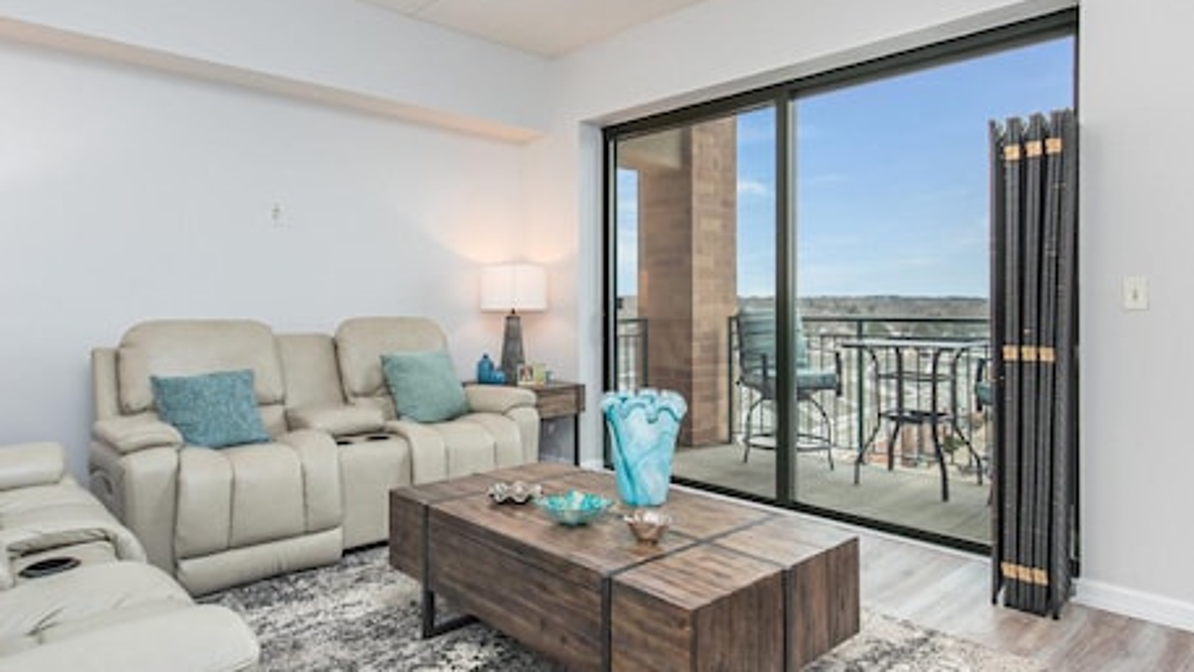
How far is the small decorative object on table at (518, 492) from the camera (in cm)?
241.0
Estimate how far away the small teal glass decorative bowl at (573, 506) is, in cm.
217.2
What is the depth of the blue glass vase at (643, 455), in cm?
228.5
